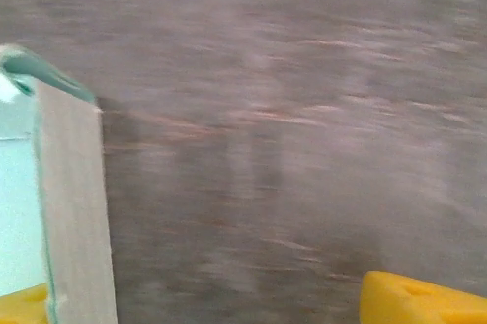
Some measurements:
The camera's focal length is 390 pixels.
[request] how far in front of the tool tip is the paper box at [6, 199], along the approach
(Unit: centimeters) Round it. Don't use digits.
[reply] two centimetres
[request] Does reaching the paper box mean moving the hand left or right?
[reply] left
